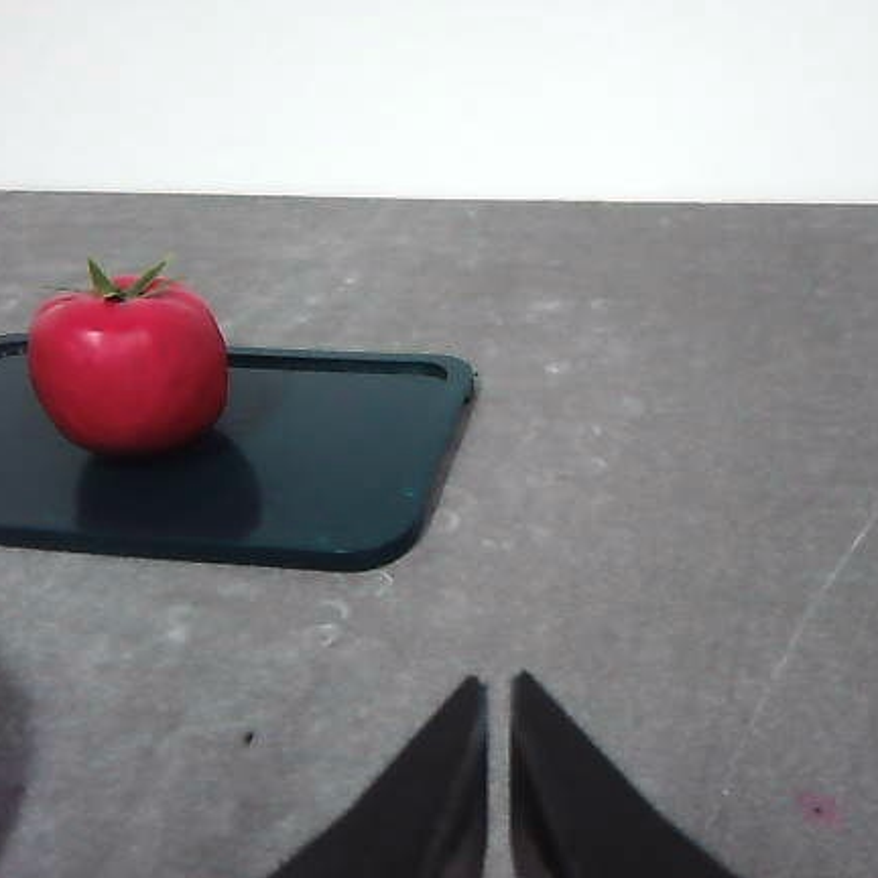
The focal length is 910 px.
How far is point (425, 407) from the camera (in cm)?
42.4
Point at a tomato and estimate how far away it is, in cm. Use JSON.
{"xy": [127, 364], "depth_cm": 35.3}
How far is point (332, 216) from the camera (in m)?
0.677
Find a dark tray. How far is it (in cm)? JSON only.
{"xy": [318, 472], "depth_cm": 38.0}
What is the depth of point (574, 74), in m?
0.648
